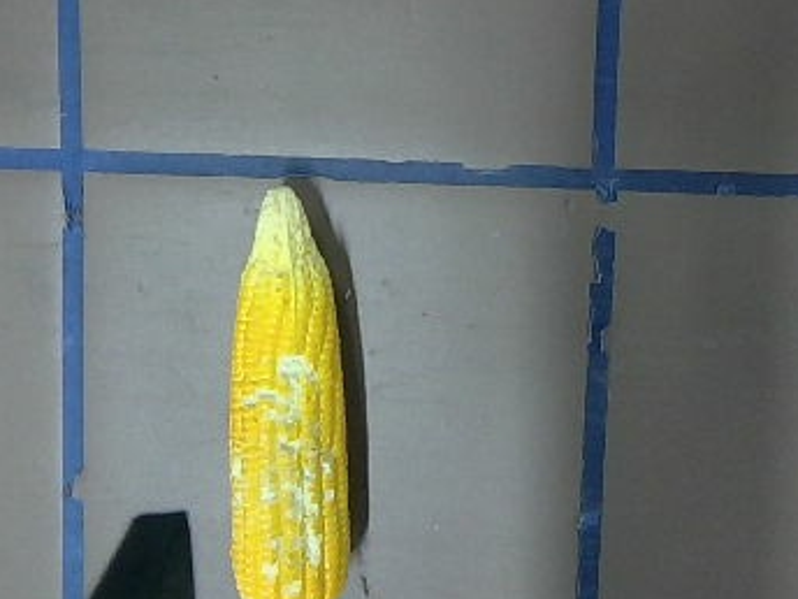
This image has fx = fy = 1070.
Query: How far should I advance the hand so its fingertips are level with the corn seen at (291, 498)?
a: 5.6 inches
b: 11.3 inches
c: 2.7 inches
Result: b
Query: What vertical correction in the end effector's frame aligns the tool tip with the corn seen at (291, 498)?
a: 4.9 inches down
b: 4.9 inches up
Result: a
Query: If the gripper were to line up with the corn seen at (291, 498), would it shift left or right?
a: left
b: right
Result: a
